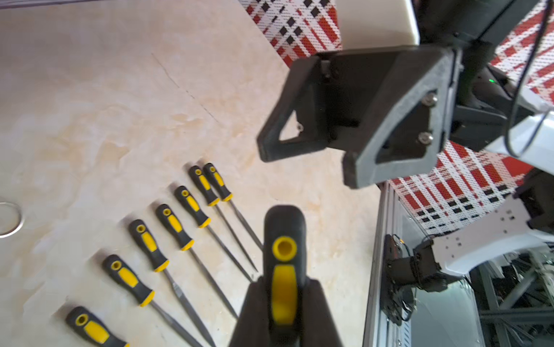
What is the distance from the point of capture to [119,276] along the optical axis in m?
0.259

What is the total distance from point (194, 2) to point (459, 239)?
0.706 metres

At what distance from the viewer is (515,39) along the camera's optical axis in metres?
0.511

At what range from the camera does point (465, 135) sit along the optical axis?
0.223 m

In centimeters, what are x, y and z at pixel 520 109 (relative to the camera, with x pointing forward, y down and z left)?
(21.9, -5.6, -22.6)

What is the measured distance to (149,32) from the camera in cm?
40.9

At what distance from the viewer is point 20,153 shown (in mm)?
251

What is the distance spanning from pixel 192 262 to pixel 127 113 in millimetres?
208

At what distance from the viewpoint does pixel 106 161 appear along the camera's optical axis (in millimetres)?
300

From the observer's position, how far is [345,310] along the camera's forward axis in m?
0.480

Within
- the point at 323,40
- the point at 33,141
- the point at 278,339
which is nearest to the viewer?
the point at 278,339

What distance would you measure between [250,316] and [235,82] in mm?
492

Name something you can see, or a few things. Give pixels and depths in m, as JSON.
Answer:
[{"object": "file", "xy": [284, 238], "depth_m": 0.084}]

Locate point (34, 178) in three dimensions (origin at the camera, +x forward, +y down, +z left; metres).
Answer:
(0.252, 0.004, 0.243)

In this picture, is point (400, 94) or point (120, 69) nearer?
point (400, 94)

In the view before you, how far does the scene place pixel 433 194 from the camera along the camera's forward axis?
2.598 feet

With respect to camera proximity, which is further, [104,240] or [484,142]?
[104,240]

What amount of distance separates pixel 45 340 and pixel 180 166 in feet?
0.676
